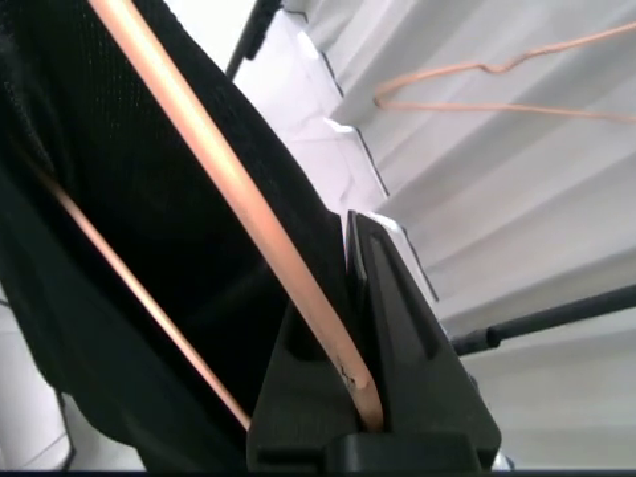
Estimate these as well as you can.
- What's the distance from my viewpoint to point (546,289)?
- 3.6 feet
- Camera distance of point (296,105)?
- 5.1 feet
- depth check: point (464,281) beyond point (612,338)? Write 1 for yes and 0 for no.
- 1
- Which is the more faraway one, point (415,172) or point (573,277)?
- point (415,172)
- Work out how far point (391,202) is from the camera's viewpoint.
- 4.8 feet
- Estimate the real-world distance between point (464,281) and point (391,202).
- 1.2 feet
